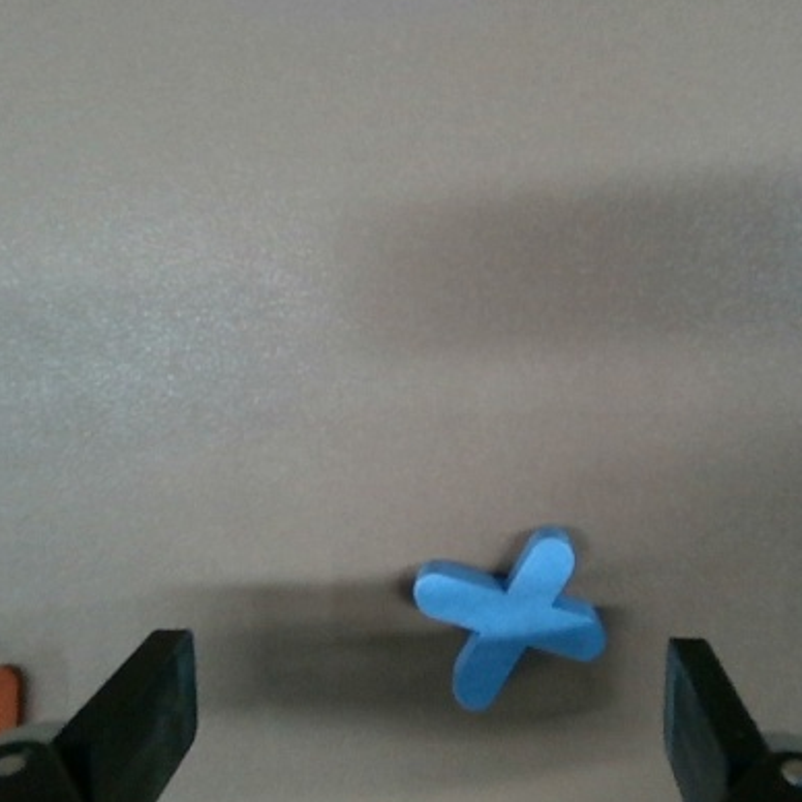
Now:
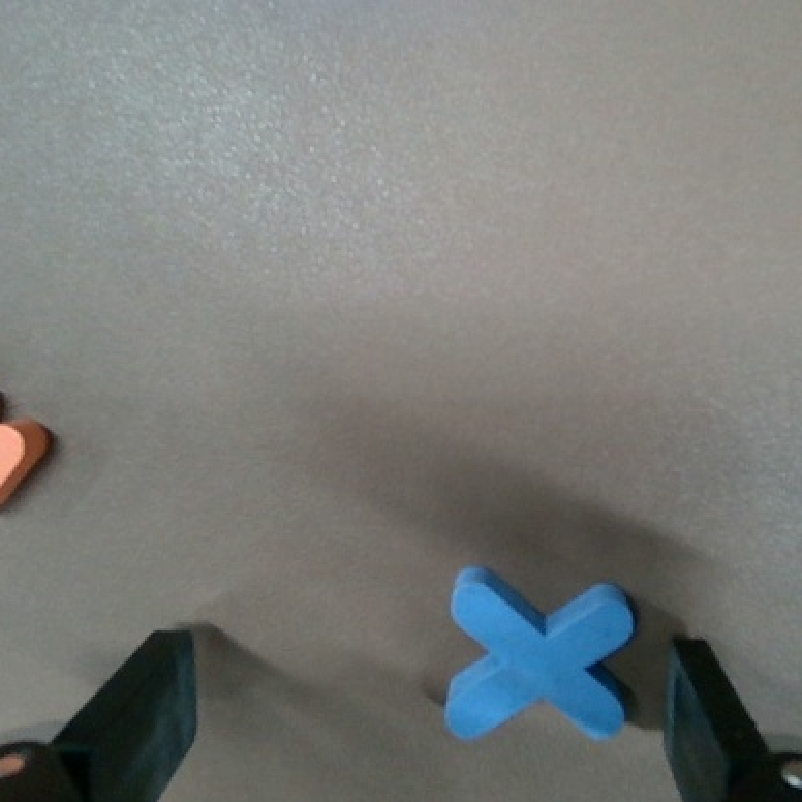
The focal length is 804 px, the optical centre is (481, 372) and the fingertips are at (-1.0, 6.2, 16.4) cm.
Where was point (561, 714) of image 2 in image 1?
[548, 652]
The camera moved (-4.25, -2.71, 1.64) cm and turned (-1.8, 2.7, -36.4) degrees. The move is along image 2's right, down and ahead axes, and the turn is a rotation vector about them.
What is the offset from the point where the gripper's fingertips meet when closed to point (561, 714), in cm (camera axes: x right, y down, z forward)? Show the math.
Same point in image 1: (548, 652)
Lens distortion: small
With the camera's turn undone = (548, 652) rotated by (1.8, -2.7, 36.4) degrees = (342, 600)
Parallax in x = 342 - 561 = -219 px
Pixels from centre = 342 - 481 = -139 px
Depth = (focal length * move right - pixels from centre * move ahead) / parallax = (804 * (-4.25) - (-139) * 1.64) / (-219) = (-3417 - (-227.96)) / (-219) = -3189.04 / (-219) = 14.6 cm
Right of the camera = (x - centre x) * depth / focal length = (561 - 481) * 14.6 / 804 = 1.5 cm
Down from the camera = (y - centre y) * depth / focal length = (714 - 372) * 14.6 / 804 = 6.2 cm
Offset = (right, down, depth) - fingertips = (1.5, 6.2, 14.6) - (-1.0, 6.2, 16.4) = (2.5, 0.0, -1.8) cm
Between the fingers? maybe
